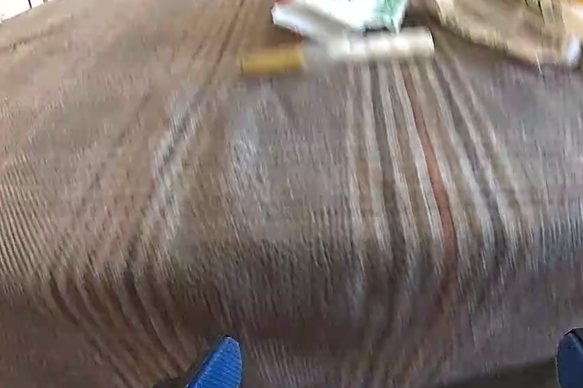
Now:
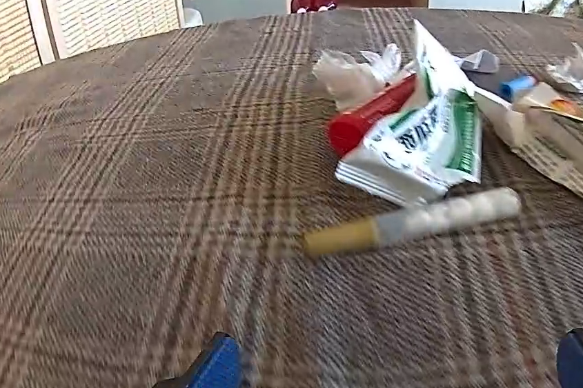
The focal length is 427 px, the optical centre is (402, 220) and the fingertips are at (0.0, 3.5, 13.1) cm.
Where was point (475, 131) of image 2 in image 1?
out of view
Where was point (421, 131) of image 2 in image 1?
out of view
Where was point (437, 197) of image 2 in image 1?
[359, 36]
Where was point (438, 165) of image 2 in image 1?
[360, 14]
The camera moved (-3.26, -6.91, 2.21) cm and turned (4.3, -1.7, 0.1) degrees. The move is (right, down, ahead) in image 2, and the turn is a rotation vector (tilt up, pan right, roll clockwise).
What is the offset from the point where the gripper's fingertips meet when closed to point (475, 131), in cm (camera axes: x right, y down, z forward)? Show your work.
Match in image 1: out of view, so can't triangulate
Depth ≈ 22.5 cm
Right of the camera ≈ 4.0 cm
Down from the camera ≈ -4.8 cm
Offset = (right, down, depth) - fingertips = (4.0, -4.8, 22.5) - (0.0, 3.5, 13.1) = (4.0, -8.3, 9.4) cm
Between the fingers? no
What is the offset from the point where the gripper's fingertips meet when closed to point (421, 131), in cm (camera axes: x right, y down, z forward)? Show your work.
Match in image 1: out of view, so can't triangulate
Depth ≈ 19.8 cm
Right of the camera = (x - centre x) · depth / focal length = (421 - 402) · 19.8 / 427 = 0.9 cm
Down from the camera = (y - centre y) · depth / focal length = (131 - 220) · 19.8 / 427 = -4.1 cm
Offset = (right, down, depth) - fingertips = (0.9, -4.1, 19.8) - (0.0, 3.5, 13.1) = (0.9, -7.6, 6.7) cm
Between the fingers? no
